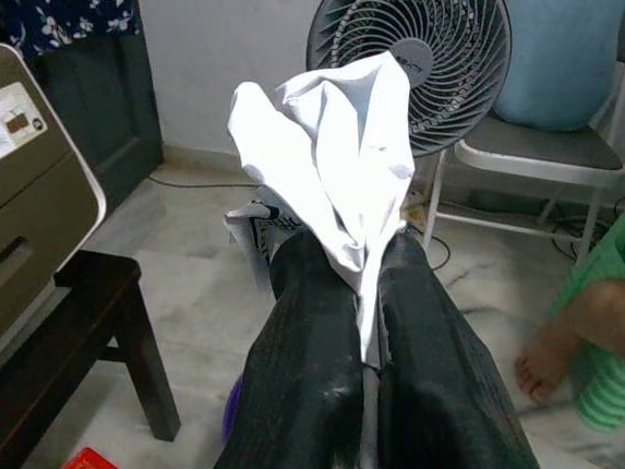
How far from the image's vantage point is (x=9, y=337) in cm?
39.7

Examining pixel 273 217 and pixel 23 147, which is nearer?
pixel 273 217

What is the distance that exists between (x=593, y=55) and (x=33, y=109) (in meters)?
1.150

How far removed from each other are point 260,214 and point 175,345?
98.8 cm

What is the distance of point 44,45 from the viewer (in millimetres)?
934

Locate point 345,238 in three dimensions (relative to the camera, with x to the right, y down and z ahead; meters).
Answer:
(0.005, 0.001, 0.074)

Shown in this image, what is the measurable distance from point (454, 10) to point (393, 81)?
1.724ft

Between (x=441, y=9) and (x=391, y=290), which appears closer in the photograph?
(x=391, y=290)

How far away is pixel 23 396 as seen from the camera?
1.513ft

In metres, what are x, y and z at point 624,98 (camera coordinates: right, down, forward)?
(0.765, -0.333, 1.078)

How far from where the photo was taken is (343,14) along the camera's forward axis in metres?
0.539

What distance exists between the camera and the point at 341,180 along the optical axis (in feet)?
0.263

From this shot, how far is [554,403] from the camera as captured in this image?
928 mm

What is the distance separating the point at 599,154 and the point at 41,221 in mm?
1087

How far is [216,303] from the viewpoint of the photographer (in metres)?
1.113

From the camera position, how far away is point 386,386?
64 mm

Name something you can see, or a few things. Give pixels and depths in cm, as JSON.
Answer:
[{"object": "fan", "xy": [448, 50], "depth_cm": 55.0}]

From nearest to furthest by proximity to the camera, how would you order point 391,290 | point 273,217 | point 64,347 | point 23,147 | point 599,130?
point 391,290 → point 273,217 → point 23,147 → point 64,347 → point 599,130
